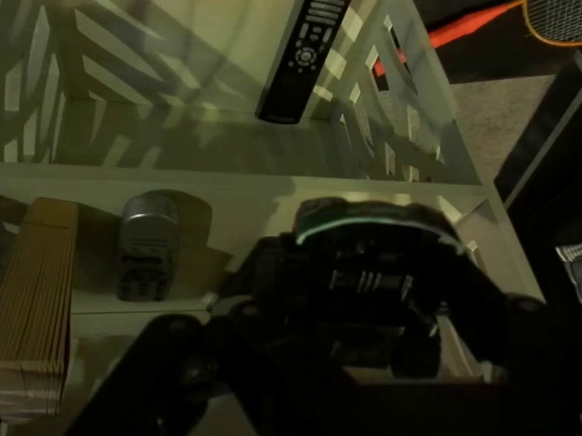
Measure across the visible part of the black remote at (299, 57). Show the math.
Actual size ~ 5.8 cm
Endpoints: (283, 50), (322, 67)
Apparent size = sqrt((322 - 283)**2 + (67 - 50)**2) = 43 px
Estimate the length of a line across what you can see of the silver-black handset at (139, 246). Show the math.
Actual size ~ 4.2 cm
Endpoints: (118, 246), (179, 246)
Apparent size = 179 - 118 = 61 px
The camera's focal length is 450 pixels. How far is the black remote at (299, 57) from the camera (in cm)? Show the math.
Distance from the camera = focal length * actual size / apparent size = 450 * 5.8 / 43 = 60.7 cm
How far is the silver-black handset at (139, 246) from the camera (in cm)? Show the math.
Distance from the camera = focal length * actual size / apparent size = 450 * 4.2 / 61 = 31.0 cm
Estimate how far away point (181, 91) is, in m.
0.65
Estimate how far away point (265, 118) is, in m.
0.67
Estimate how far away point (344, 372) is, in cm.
9.0
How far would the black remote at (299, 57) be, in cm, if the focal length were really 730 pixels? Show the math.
Distance from the camera = focal length * actual size / apparent size = 730 * 5.8 / 43 = 98.5 cm
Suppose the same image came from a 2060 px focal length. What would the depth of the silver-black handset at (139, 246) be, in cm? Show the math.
Distance from the camera = focal length * actual size / apparent size = 2060 * 4.2 / 61 = 141.8 cm
